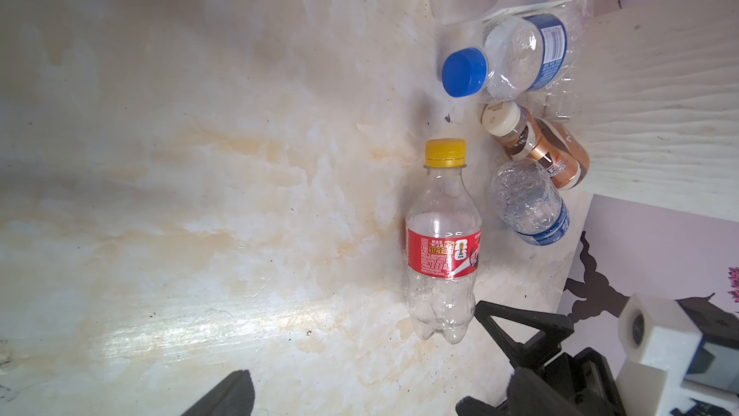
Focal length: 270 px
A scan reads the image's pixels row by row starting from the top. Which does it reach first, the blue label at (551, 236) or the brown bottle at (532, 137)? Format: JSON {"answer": "the brown bottle"}
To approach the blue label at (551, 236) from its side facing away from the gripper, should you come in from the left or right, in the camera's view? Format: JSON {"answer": "right"}
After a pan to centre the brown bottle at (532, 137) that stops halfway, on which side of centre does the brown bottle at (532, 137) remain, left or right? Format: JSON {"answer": "right"}
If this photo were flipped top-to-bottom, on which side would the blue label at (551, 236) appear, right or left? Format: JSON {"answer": "right"}
